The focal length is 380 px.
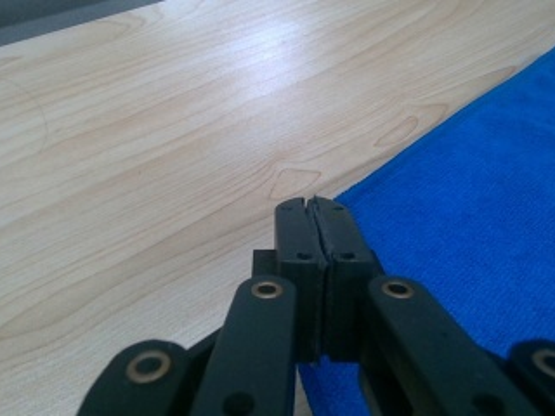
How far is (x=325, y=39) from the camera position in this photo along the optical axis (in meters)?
0.259

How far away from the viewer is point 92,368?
0.134 meters

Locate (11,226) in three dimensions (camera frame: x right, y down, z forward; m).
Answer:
(-0.118, 0.008, 0.163)

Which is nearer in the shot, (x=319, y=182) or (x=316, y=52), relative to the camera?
(x=319, y=182)

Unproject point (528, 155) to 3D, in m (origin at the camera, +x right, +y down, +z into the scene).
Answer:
(0.136, -0.029, 0.206)

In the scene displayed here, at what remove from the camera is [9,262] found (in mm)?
154

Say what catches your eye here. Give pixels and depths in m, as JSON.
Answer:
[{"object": "cloth", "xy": [526, 200], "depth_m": 0.190}]

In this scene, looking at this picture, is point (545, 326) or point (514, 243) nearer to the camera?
point (545, 326)

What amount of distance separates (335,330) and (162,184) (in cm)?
12.6

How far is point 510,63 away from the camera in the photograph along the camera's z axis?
0.259m

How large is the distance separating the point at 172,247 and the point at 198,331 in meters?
0.039

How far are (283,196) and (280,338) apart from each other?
4.91 inches

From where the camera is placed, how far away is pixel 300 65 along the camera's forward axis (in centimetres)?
24.1

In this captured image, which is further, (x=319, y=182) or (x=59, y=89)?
(x=59, y=89)

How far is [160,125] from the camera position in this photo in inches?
7.99

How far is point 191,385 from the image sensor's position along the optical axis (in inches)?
2.33

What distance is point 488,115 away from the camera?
22.3 cm
